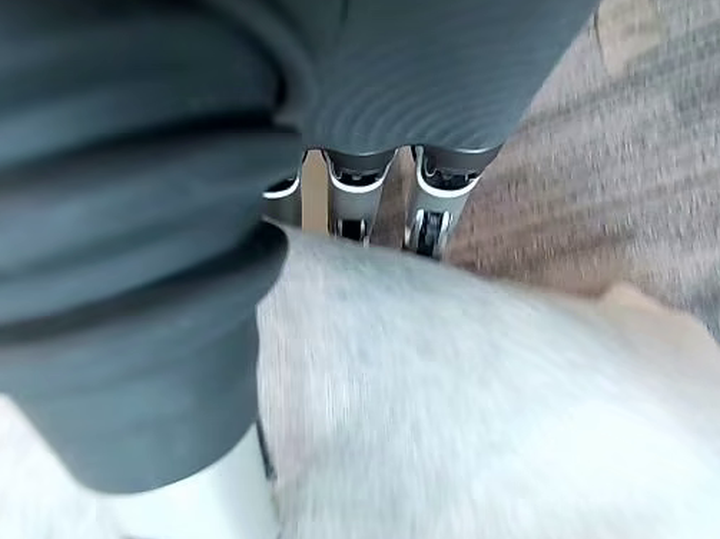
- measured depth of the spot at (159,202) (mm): 45
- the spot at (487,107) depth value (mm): 91
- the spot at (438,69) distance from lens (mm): 76
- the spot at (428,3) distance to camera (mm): 63
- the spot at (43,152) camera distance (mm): 39
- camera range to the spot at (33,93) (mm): 37
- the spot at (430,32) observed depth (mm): 68
